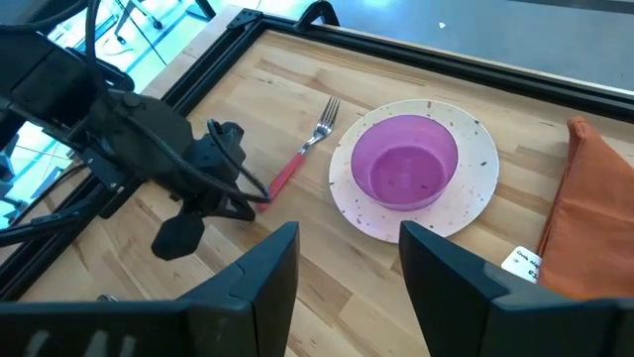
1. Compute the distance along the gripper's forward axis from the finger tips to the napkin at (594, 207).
7 inches
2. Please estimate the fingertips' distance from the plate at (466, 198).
12 inches
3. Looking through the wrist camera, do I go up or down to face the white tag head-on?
down
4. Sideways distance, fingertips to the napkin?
right 10 inches
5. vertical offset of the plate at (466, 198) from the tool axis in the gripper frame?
down 4 inches
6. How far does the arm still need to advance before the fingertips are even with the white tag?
7 inches
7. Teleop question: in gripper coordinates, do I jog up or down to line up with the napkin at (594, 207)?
down
